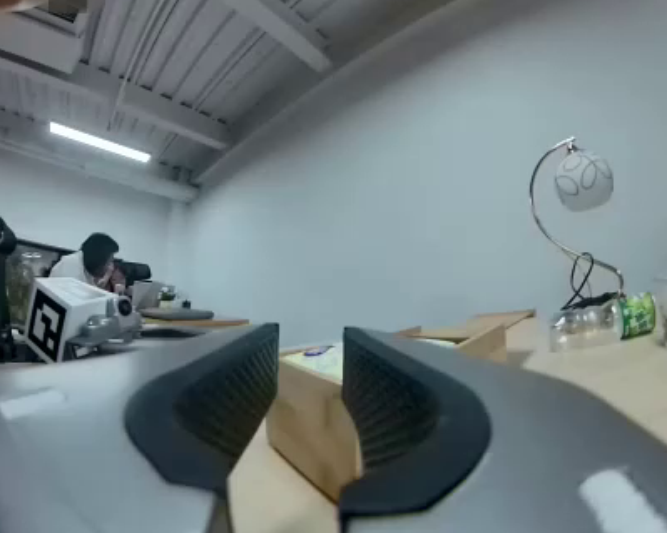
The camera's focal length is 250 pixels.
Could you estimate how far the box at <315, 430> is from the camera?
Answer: Approximately 0.16 m
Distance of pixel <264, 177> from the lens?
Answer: Approximately 2.17 m
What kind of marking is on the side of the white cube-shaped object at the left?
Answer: It has a black-and-white square marker made of blocky shapes.
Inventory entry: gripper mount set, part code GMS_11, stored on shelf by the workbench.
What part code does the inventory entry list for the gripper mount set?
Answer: GMS_11
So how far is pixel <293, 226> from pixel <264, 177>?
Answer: Approximately 0.67 m
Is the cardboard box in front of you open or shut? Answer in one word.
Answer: Open
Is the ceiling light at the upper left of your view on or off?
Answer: It's on, glowing white
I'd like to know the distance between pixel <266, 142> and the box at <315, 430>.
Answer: Approximately 2.52 m
